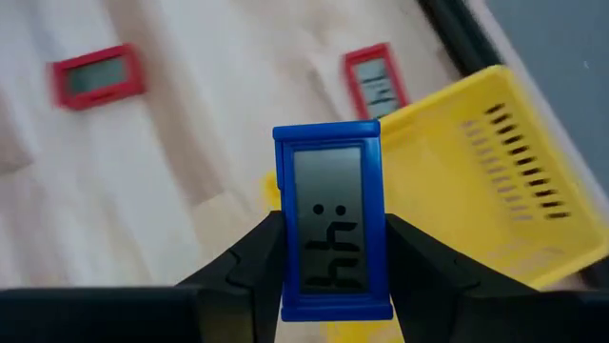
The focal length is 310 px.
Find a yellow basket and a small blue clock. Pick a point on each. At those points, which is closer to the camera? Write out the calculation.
Yellow basket: at (482, 187), depth ≈ 21.4 cm
Small blue clock: at (326, 152), depth ≈ 9.7 cm
Depths: 9.7 < 21.4
Closer: small blue clock
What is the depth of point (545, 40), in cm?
23.1
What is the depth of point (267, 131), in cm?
23.2
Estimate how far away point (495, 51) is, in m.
0.22
